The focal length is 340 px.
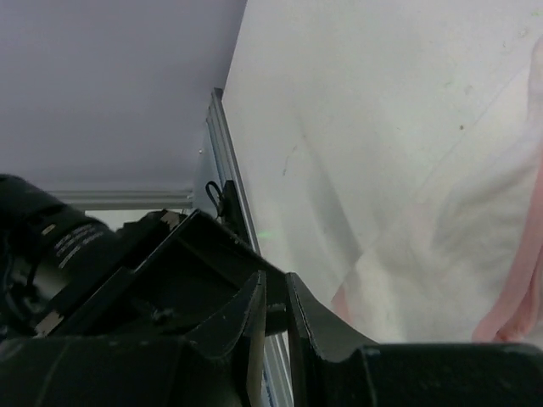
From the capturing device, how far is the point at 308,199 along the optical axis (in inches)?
12.44

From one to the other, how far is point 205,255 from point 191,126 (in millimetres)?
534

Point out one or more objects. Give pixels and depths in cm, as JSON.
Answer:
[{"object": "cloth", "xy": [441, 255], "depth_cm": 18.3}]

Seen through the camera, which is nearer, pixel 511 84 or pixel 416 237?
pixel 511 84

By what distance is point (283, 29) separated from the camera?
0.355 m

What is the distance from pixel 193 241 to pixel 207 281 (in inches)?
1.00

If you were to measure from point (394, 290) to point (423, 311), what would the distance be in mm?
25

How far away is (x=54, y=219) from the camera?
18.9 cm

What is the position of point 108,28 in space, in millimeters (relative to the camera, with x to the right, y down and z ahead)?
(-244, -259, 473)

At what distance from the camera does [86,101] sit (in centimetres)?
55.8

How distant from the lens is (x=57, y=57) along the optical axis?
0.488 m

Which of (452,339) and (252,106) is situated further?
(252,106)

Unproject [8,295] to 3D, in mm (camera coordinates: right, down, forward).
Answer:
(-151, 48, 184)

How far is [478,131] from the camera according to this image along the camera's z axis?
163mm

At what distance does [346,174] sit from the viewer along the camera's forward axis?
0.857ft

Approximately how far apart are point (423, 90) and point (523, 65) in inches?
2.12

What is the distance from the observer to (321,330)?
0.077 meters

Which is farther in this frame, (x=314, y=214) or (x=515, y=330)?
(x=314, y=214)
